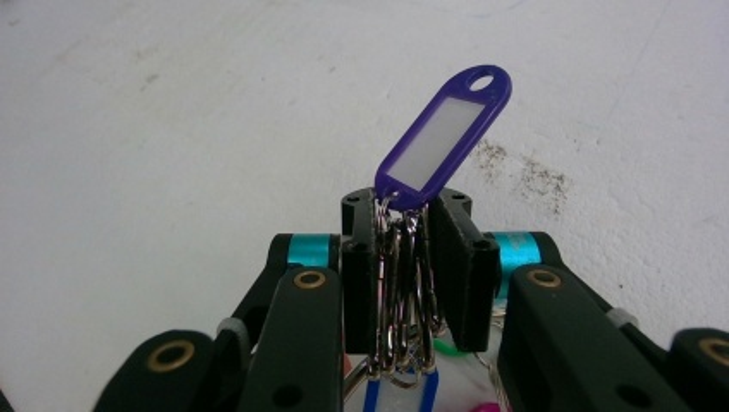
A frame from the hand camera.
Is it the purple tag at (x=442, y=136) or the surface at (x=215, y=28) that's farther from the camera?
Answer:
surface at (x=215, y=28)
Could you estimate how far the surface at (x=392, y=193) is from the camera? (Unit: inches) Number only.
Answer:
4.5
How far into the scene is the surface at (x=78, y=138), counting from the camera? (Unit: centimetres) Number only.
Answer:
23.6
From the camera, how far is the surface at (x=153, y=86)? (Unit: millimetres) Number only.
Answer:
249
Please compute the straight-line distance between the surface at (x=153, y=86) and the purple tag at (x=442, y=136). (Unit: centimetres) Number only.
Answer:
21.9
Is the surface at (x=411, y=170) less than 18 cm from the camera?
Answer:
Yes
